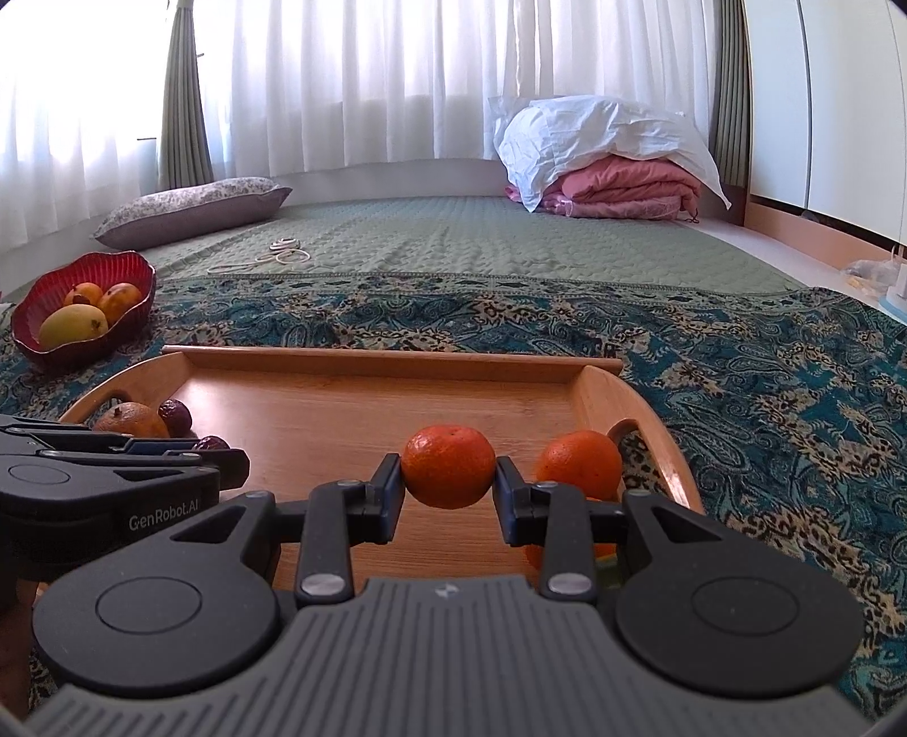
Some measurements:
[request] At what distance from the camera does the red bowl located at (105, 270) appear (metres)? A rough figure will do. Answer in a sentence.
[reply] The distance from the camera to the red bowl located at (105, 270) is 0.44 m.
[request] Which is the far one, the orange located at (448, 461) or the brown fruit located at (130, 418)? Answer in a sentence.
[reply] For the orange located at (448, 461) versus the brown fruit located at (130, 418), the deeper object is the brown fruit.
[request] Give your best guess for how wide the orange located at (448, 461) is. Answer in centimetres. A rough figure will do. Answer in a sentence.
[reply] A gripper closing on the orange located at (448, 461) needs an opening of about 3 cm.
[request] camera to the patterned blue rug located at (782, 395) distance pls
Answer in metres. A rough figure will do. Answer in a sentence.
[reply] From where the picture was taken, the patterned blue rug located at (782, 395) is about 0.27 m away.
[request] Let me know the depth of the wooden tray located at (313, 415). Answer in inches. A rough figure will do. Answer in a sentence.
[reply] From the viewpoint of this photo, the wooden tray located at (313, 415) is 10 in away.
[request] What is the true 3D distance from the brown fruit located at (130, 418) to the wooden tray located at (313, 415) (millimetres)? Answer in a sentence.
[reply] From the brown fruit located at (130, 418) to the wooden tray located at (313, 415) it is 117 mm.
